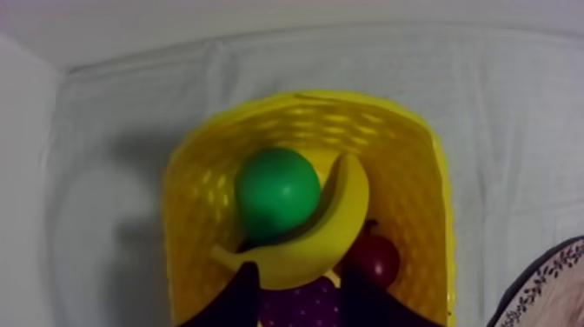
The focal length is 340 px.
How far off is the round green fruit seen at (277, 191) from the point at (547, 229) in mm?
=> 307 millimeters
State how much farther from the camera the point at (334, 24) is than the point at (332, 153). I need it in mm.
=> 59 millimeters
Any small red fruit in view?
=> Yes
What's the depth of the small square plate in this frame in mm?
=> Not in the image
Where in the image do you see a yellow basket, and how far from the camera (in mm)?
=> (191, 191), 246 millimeters
